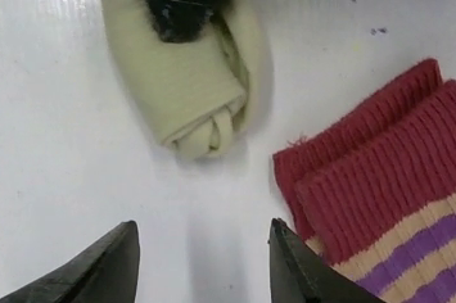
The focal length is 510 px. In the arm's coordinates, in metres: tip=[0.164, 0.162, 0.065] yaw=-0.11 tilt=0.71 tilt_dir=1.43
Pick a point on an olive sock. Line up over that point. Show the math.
Olive sock: at (183, 78)
Where the gripper would land: (204, 193)
Error right in the picture ≈ -0.006 m
Error up in the picture ≈ 0.047 m
Picture right, in the arm's axes = (cos(yaw), sin(yaw)) = (cos(-0.11), sin(-0.11)) = (0.994, -0.110)
Picture up, in the arm's axes = (-sin(yaw), cos(yaw)) = (0.110, 0.994)
Move = error right × picture right + error up × picture up = -0.006 × (0.994, -0.110) + 0.047 × (0.110, 0.994) = (-0.001, 0.047) m
Goal = tip + move = (0.164, 0.162) + (-0.001, 0.047) = (0.163, 0.209) m
Length of the move = √((-0.001)² + 0.047²) = 0.047 m
Already lined up (within 0.02 m)? 0.047 ≥ 0.02, so no
